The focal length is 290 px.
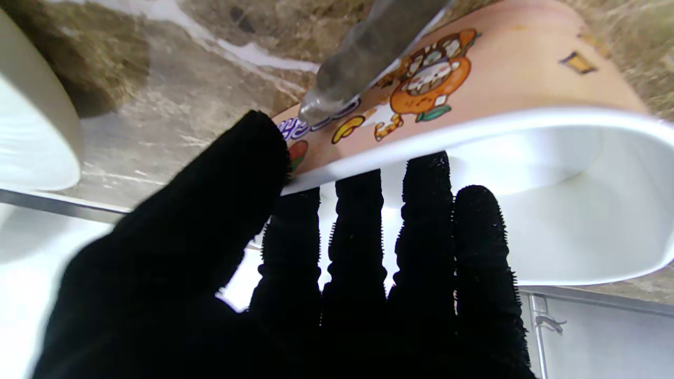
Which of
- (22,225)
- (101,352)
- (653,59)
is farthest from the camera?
(22,225)

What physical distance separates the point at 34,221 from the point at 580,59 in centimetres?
63.9

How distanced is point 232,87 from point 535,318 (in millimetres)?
484

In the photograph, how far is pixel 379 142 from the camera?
84 mm

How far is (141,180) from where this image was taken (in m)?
0.258

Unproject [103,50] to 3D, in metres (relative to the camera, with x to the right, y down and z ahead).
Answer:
(-0.112, -0.068, 0.134)

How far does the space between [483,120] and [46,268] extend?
570 mm

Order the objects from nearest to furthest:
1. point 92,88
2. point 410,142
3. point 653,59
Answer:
point 410,142
point 653,59
point 92,88

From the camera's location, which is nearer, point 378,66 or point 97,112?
point 378,66

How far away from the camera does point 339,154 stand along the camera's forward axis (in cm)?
9.1

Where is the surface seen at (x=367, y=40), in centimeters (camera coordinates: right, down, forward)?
(0.7, -4.3, 8.1)

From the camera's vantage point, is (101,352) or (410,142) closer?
(101,352)

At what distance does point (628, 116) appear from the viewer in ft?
0.212

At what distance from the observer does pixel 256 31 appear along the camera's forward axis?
0.115 metres

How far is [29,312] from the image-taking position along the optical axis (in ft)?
1.207

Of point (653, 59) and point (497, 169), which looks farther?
point (497, 169)

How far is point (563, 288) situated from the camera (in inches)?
15.99

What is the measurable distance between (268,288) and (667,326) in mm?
625

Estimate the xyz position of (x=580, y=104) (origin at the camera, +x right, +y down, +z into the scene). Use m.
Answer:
(0.054, -0.020, 0.064)

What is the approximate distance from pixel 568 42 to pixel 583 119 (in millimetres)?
29

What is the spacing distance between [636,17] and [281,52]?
12.3 centimetres

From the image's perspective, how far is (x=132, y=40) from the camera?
0.417ft

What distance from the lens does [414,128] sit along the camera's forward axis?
79mm
